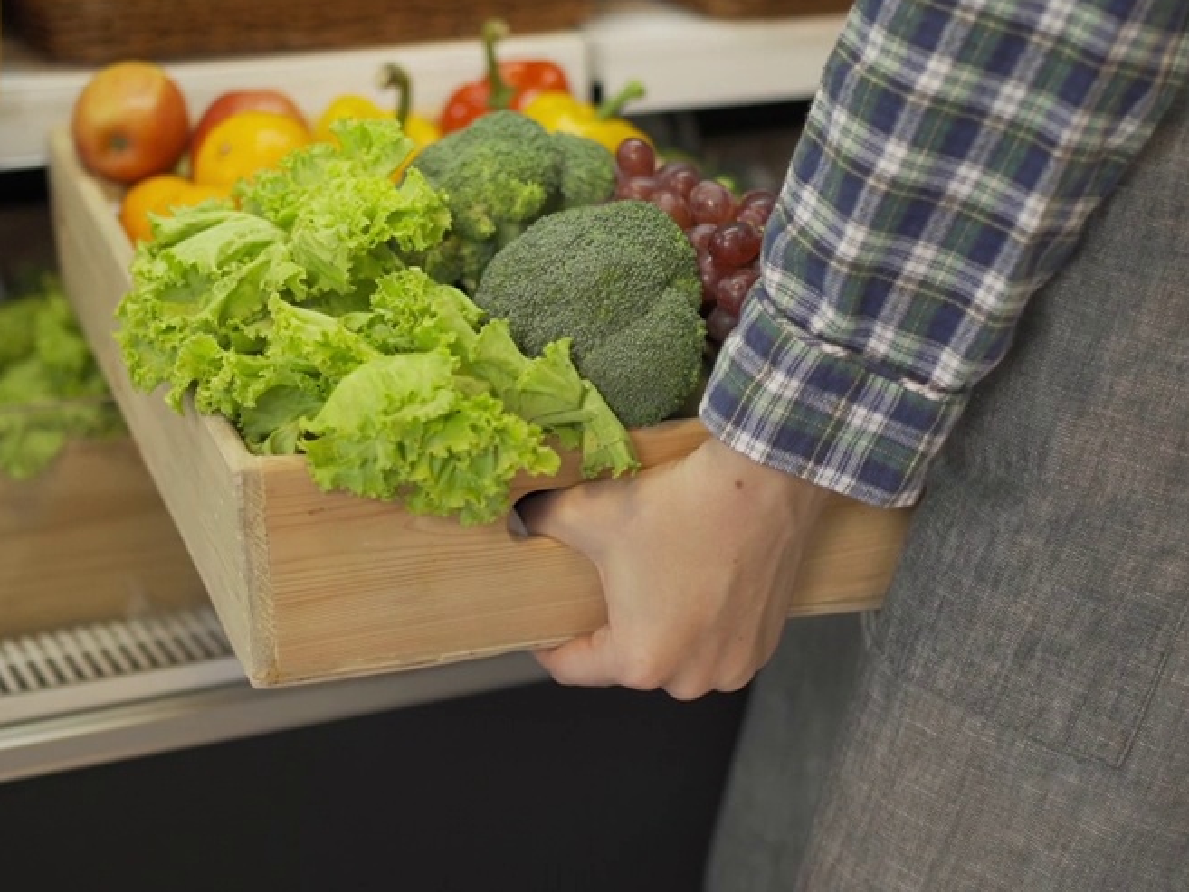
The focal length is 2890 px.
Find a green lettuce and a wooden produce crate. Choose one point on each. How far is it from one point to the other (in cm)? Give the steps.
Green lettuce: at (355, 339), depth ≈ 134.9 cm
Wooden produce crate: at (364, 545), depth ≈ 133.6 cm
Difference across the image ≈ 9.5 cm
Depth difference = 134.9 - 133.6 = 1.3 cm
Straight-line distance = √(difference across the image² + depth difference²) = √(9.5² + 1.3²) = 9.6 cm
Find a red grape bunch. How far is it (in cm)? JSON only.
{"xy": [704, 227], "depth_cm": 145.1}
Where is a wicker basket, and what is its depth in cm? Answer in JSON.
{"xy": [308, 0], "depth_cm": 178.0}
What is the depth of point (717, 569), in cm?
132.6
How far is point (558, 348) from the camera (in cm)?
135.0
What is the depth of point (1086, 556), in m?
1.328
